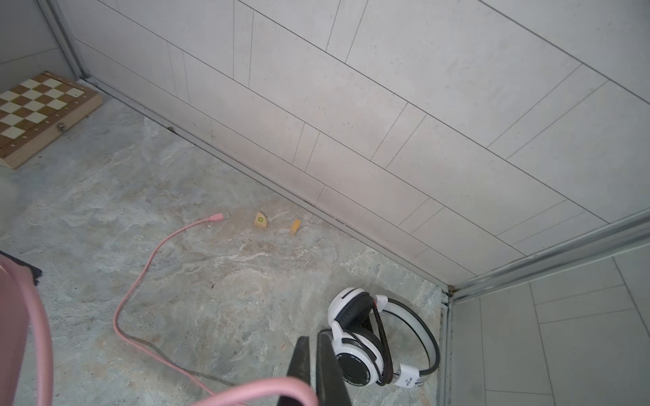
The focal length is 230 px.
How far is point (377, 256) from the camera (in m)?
0.610
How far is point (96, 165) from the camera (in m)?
0.505
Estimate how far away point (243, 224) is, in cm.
54.1
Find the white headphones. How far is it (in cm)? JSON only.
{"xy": [362, 351], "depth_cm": 39.0}
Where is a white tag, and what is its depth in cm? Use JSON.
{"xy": [409, 373], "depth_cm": 39.4}
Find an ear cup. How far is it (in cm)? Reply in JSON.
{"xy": [355, 312], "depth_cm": 41.7}
